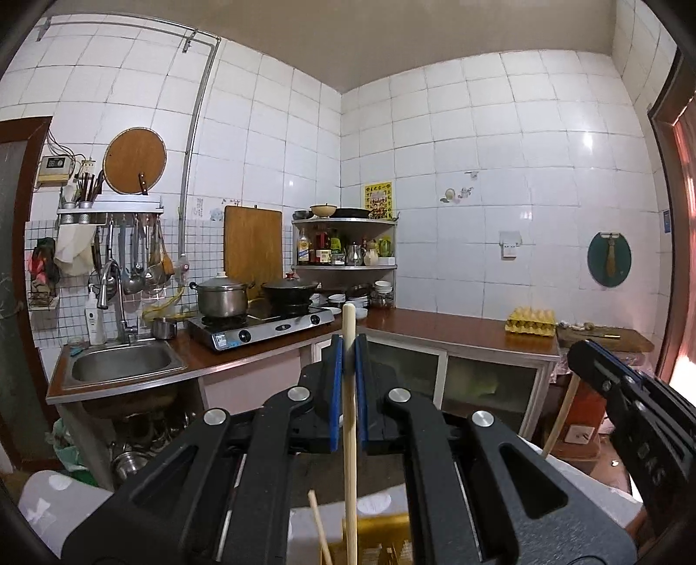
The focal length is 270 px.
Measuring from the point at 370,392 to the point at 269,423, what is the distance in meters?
0.033

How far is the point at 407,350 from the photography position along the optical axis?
1.339 m

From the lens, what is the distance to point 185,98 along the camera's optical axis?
1114mm

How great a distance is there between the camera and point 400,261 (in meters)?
1.968

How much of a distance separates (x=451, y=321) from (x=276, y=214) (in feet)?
4.352

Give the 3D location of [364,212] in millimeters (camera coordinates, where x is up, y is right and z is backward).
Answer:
(460, 121, -1883)

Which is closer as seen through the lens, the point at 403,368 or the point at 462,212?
the point at 403,368

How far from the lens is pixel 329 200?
2.179 meters

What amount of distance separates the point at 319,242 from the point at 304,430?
183.6cm

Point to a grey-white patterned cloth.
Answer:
(52, 496)

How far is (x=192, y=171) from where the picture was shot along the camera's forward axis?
125.6 centimetres

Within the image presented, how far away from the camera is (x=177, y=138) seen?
3.749ft

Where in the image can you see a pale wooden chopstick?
(349, 435)

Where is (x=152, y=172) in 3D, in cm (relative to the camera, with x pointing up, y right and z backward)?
(54.6, -102.2, -105.1)

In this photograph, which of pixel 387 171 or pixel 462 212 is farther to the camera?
pixel 387 171

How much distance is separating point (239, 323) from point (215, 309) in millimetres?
126

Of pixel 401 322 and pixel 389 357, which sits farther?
pixel 401 322

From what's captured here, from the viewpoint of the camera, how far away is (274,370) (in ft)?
3.798

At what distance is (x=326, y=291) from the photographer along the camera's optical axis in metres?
2.088
